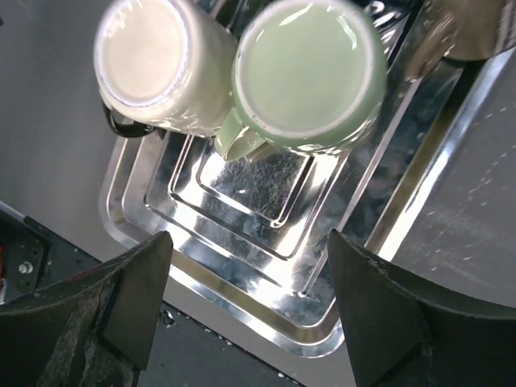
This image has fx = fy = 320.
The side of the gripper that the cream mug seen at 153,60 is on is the left.
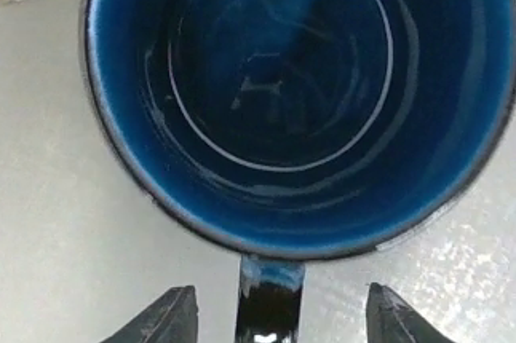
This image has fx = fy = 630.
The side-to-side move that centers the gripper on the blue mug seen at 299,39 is 0.005 m to the right.
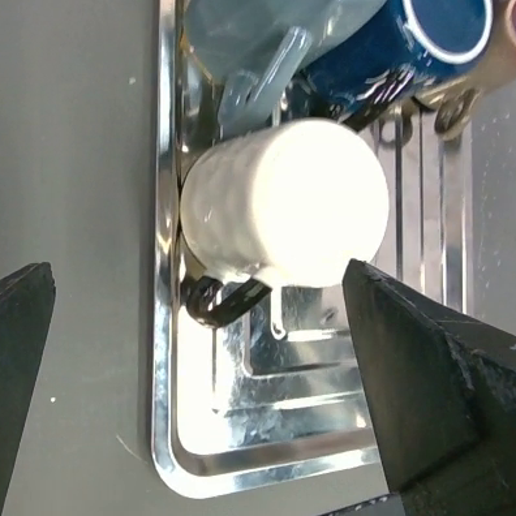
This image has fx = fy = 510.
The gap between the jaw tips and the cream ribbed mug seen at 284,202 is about 0.099 m.
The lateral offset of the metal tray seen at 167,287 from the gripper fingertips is 0.017 m to the left.
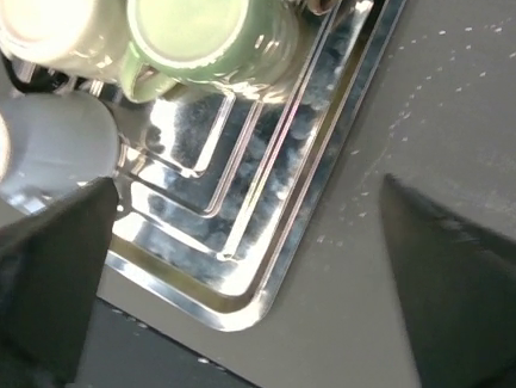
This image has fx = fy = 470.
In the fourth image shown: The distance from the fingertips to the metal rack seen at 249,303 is 0.202 m.
